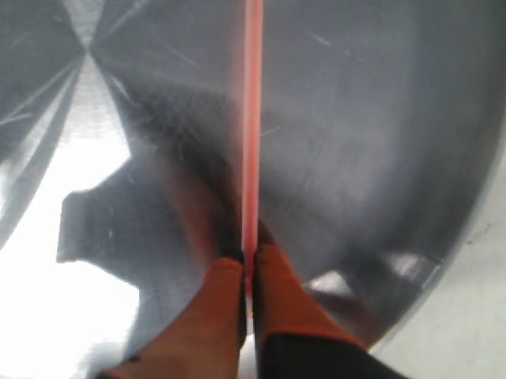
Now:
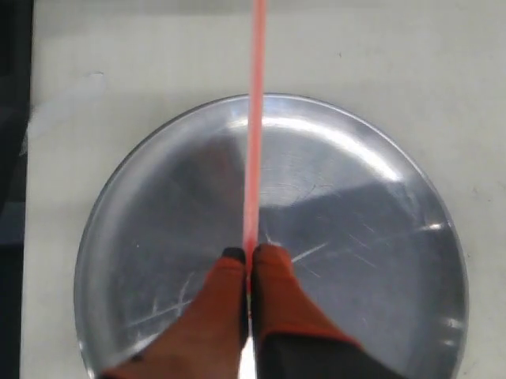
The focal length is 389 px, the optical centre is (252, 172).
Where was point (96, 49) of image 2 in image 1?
out of view
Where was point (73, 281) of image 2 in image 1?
out of view
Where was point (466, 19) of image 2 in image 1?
out of view
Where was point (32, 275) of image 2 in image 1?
out of view
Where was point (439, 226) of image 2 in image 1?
out of view
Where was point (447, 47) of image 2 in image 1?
out of view
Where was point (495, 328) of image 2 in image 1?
out of view
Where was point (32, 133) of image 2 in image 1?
out of view
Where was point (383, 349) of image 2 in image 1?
[317, 207]
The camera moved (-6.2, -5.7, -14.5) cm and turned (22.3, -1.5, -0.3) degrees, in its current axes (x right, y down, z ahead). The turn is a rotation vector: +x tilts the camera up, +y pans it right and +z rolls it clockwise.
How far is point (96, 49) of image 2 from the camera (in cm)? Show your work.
In image 1: out of view, so can't triangulate
Depth ~ 29.9 cm
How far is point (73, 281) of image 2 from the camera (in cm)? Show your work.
In image 1: out of view, so can't triangulate
Depth ~ 25.8 cm
